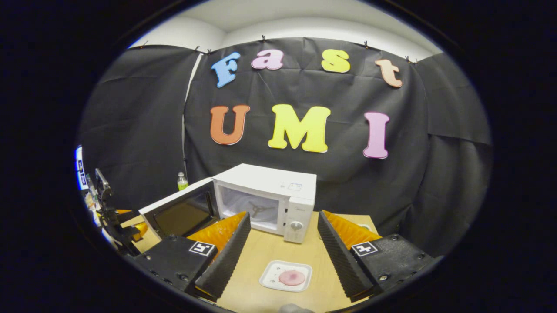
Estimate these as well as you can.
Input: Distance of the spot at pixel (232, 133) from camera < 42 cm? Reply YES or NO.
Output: NO
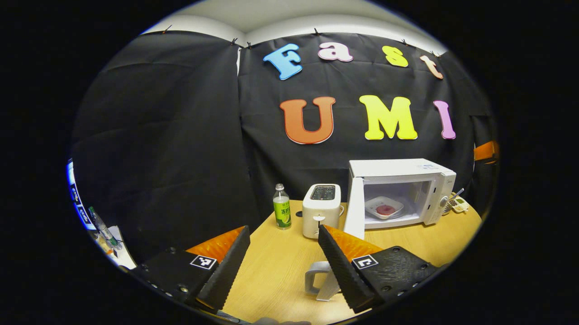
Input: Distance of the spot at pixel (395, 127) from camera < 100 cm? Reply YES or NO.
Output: YES
